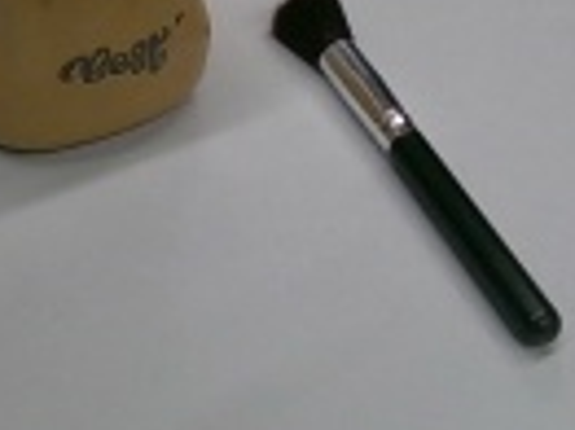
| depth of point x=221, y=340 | 24.4 cm |
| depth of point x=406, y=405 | 23.8 cm |
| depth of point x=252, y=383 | 23.7 cm |
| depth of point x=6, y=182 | 27.2 cm |
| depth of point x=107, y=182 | 27.7 cm |
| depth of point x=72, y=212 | 26.7 cm |
